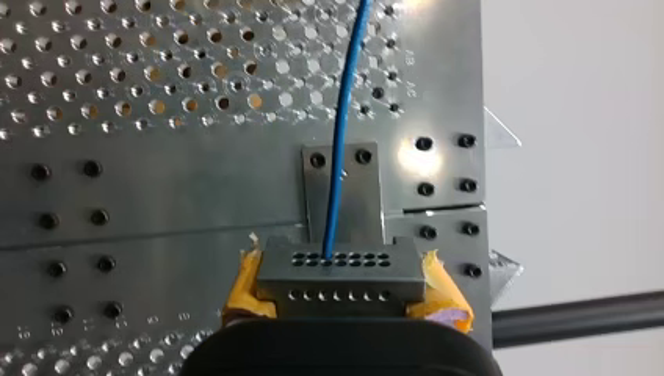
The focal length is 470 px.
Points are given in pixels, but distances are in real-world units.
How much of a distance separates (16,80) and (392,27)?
234 mm

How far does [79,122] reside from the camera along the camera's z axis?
0.290 meters

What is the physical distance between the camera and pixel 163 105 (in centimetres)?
29.5

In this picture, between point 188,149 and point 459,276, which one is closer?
point 188,149

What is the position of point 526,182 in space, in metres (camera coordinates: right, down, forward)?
(0.152, -0.015, 0.373)

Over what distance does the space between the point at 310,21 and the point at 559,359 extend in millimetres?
325

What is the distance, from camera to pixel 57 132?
28.9 cm

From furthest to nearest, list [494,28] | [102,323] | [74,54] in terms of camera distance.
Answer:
[494,28]
[102,323]
[74,54]

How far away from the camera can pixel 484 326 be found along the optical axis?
0.339 m

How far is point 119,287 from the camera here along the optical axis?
0.306 metres

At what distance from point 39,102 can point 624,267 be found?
0.446 m

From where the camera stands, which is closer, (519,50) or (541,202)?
(519,50)

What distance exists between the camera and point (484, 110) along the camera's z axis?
32.7cm

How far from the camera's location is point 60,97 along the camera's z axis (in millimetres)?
287

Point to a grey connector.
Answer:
(337, 274)

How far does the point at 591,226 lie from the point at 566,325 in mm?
82

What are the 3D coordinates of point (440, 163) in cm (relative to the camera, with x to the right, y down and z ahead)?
(7.3, -2.6, 32.1)

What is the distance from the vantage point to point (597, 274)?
0.392 m
